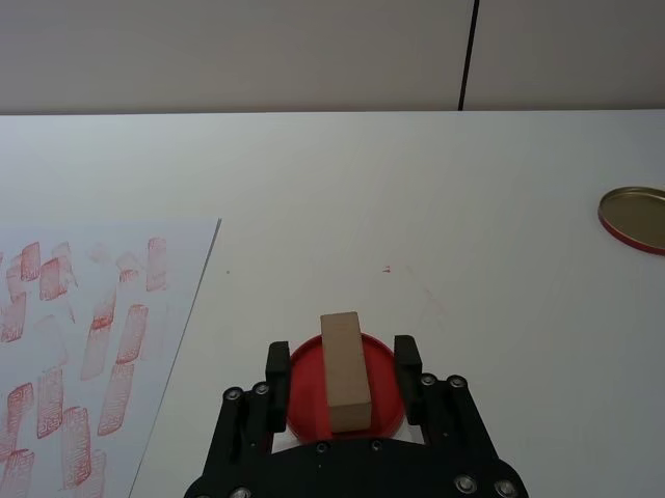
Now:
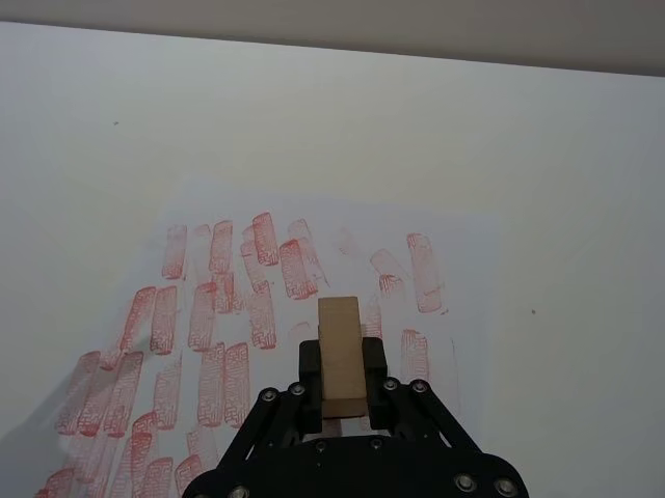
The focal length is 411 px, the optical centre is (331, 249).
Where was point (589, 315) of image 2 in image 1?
[258, 285]
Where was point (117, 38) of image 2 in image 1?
out of view
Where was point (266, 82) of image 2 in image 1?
[59, 165]
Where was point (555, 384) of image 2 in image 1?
[229, 330]
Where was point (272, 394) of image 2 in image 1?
on the gripper
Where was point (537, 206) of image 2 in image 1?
[238, 224]
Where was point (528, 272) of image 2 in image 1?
[224, 265]
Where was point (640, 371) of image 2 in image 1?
[282, 311]
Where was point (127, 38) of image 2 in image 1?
out of view
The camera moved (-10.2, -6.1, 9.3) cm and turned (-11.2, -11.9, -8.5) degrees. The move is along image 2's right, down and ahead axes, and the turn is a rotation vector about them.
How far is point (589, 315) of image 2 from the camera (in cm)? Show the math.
In image 1: (258, 285)
Lens distortion: small
Without the rotation = (258, 285) rotated by (11.2, 11.9, 8.5) degrees = (345, 200)
Parallax in x = 345 - 589 = -244 px
Pixels from centre = 345 - 331 = 14 px
Depth = (focal length × move right - pixels from centre × move ahead) / parallax = (411 × (-10.2) - 14 × 9.3) / (-244) = (-4192.2 - 130.2) / (-244) = -4322.4 / (-244) = 17.7 cm
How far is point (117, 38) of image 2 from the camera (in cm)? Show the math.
In image 1: out of view, so can't triangulate
Depth ≈ 34.9 cm
